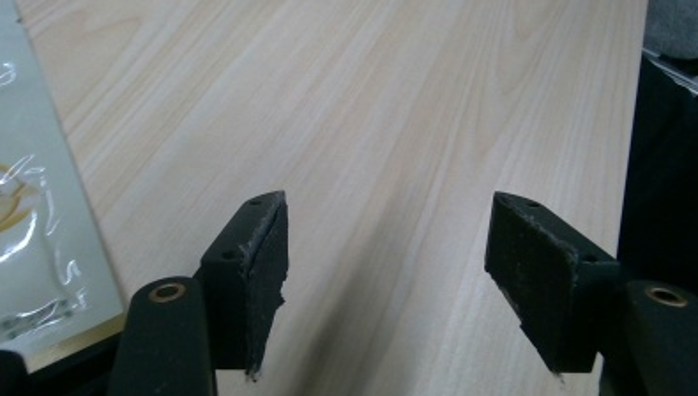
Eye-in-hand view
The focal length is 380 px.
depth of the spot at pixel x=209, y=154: 15.3 centimeters
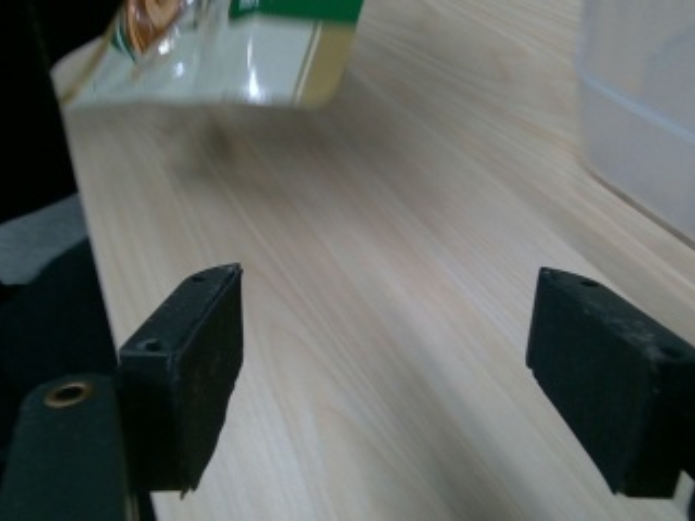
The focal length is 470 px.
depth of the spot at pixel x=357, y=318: 19.0 centimeters
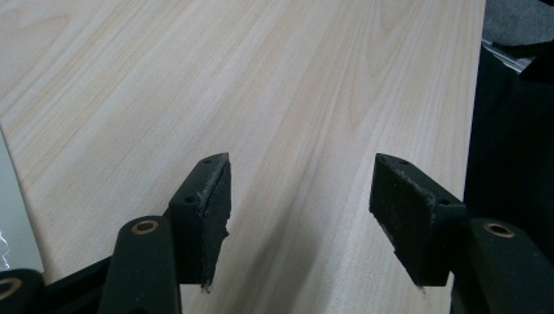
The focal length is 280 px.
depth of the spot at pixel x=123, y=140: 13.2 centimeters
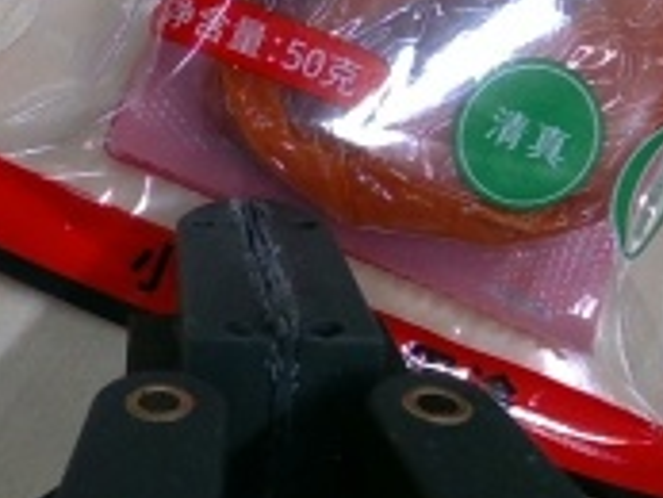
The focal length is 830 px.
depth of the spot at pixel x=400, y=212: 10.8 centimeters
